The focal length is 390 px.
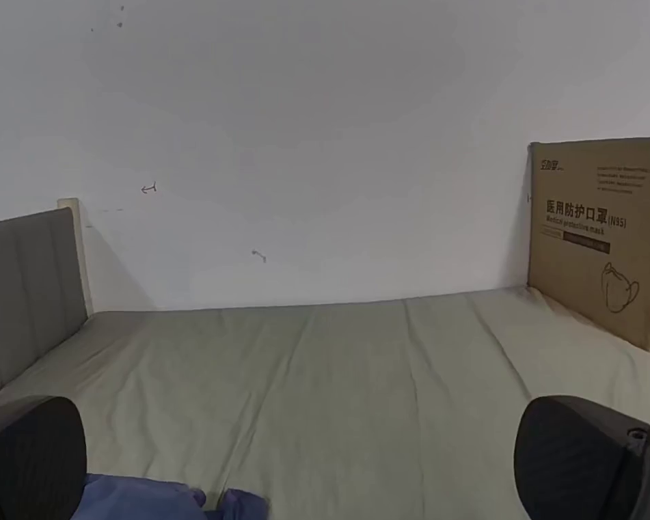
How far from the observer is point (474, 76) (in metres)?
1.116

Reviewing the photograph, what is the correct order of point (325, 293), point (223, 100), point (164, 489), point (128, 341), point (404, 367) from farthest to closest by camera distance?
1. point (325, 293)
2. point (223, 100)
3. point (128, 341)
4. point (404, 367)
5. point (164, 489)

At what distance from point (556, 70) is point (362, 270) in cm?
100.1

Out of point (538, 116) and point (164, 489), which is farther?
point (538, 116)

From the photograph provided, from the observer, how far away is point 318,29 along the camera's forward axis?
1041 millimetres

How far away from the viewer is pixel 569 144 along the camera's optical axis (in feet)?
3.245

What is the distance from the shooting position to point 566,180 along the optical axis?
1028mm

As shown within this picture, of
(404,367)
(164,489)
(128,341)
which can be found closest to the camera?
(164,489)

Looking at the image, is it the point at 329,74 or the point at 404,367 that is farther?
the point at 329,74

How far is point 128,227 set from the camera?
1122mm

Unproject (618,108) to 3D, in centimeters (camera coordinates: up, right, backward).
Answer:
(55.0, 115.6, -116.0)

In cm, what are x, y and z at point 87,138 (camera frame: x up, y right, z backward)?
(37.6, -75.8, -104.2)

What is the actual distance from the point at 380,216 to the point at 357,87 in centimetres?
40.4

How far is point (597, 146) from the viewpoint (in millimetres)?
865

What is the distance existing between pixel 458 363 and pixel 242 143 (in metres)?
0.838

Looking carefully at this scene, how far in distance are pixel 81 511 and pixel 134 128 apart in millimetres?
1039

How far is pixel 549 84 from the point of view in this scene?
113.5 cm

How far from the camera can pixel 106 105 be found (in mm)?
1026

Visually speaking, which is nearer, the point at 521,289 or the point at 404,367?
the point at 404,367

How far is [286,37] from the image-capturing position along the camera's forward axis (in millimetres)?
1038

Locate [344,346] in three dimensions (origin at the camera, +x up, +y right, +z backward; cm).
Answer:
(-20.6, 4.8, -91.8)

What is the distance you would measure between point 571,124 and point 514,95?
0.264 metres

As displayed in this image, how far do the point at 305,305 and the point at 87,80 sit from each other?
1.014 meters
